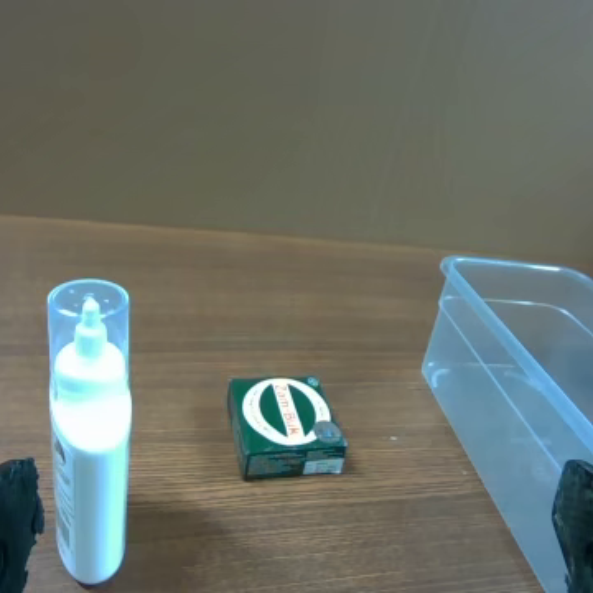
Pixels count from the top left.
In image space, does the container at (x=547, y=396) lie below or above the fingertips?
above
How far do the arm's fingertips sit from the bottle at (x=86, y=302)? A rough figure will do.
0.14 m
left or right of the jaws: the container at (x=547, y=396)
right
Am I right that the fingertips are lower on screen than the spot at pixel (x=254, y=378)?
yes
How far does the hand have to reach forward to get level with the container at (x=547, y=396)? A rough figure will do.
0.15 m
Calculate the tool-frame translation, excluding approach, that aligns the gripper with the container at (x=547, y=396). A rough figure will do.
0.12 m right, 0.09 m down
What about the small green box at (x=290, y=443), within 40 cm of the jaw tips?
yes
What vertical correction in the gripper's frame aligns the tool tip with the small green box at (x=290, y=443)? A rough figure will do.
0.14 m down
